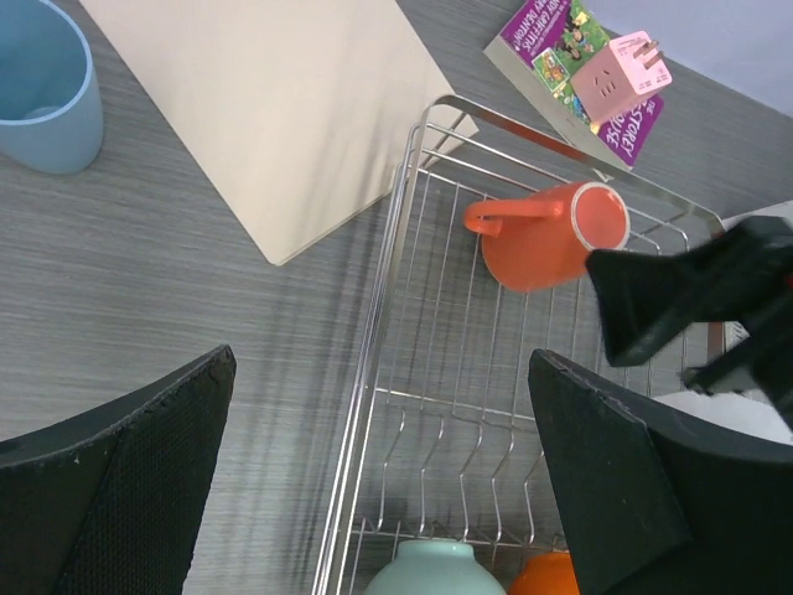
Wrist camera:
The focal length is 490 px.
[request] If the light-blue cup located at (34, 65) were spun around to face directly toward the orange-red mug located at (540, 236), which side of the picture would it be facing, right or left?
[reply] right
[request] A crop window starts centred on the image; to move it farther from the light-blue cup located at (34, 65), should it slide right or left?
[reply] right
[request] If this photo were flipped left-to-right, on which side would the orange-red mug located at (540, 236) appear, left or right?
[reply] left
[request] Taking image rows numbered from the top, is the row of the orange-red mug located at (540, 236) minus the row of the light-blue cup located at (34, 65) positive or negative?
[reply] positive
